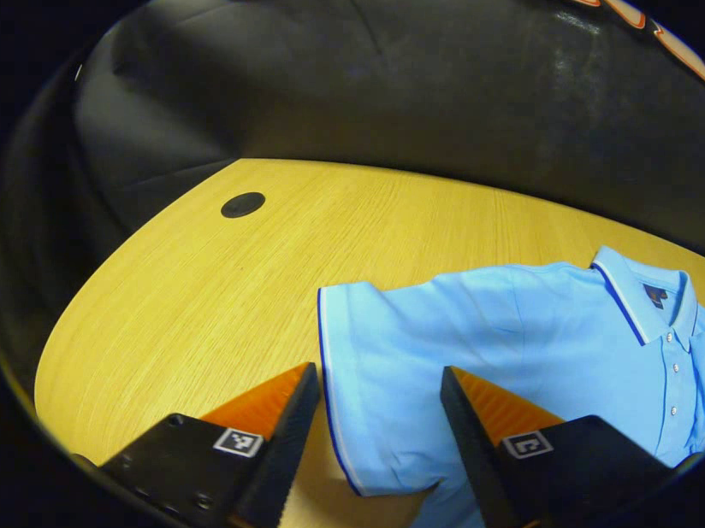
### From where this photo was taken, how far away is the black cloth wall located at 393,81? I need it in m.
0.216

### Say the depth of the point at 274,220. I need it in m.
0.251

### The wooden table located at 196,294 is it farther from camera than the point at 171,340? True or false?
true

